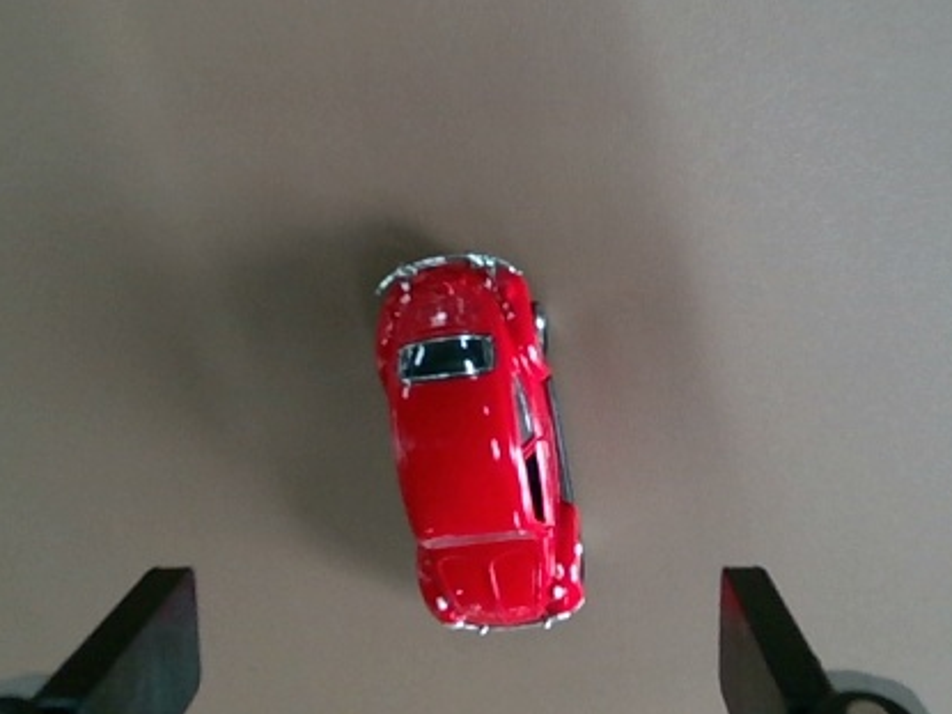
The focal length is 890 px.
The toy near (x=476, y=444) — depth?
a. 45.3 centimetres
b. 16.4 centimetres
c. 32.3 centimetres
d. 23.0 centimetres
d
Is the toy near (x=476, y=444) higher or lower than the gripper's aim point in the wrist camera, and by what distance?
0.6 centimetres up
